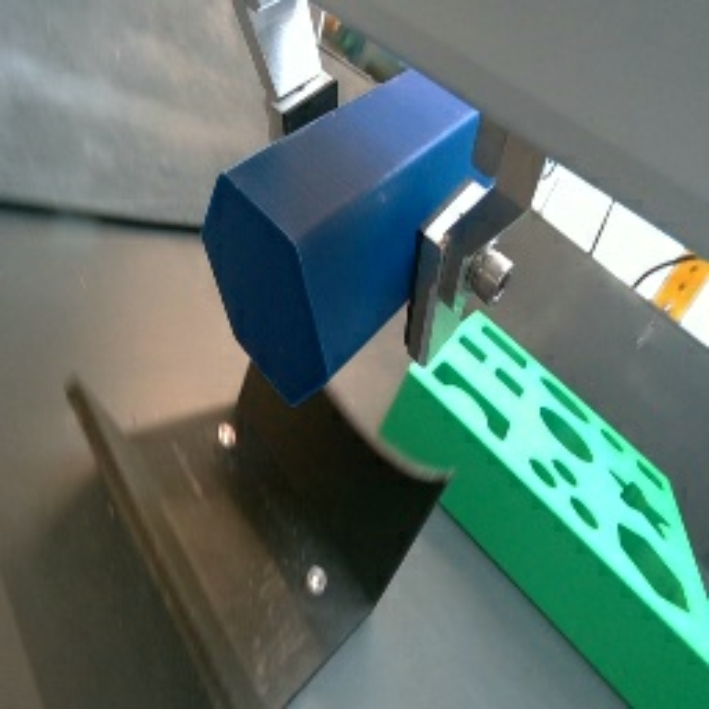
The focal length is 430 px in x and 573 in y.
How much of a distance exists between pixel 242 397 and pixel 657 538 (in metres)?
0.31

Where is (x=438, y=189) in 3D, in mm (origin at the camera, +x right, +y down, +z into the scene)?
(26, -35, 123)

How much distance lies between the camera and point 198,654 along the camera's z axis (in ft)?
0.43

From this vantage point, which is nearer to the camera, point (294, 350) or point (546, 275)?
point (294, 350)

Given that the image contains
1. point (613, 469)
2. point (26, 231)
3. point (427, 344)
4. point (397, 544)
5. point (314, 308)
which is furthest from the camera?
point (613, 469)

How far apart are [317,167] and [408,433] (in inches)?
8.81

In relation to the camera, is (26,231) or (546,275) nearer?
(26,231)

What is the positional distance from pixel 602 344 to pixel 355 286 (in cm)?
51.6

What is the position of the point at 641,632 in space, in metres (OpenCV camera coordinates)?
(0.176, 0.125, 0.256)

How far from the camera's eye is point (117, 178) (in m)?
0.34

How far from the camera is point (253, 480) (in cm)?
22.8

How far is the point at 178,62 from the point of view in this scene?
0.39m

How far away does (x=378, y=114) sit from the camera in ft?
0.40

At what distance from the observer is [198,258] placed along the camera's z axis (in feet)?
1.20

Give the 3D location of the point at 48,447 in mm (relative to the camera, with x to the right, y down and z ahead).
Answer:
(-133, 31, 191)

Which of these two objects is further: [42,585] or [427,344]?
[42,585]

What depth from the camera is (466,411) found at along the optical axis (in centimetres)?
30.3

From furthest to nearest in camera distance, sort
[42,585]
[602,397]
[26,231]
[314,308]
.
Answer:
[602,397] → [26,231] → [42,585] → [314,308]

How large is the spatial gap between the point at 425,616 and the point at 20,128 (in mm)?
348

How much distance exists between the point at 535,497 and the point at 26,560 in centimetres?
26.6

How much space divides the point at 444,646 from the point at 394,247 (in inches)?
7.13

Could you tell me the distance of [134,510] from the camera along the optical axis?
15.0 centimetres

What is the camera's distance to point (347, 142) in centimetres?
11.4
